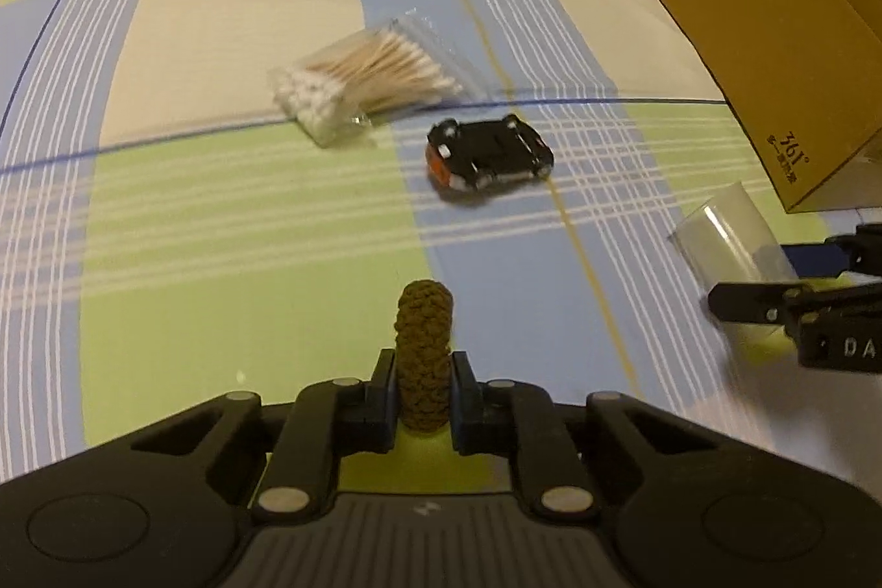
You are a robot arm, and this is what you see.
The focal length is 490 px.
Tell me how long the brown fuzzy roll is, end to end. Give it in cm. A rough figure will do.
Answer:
about 4 centimetres
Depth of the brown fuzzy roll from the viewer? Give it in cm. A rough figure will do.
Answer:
about 14 centimetres
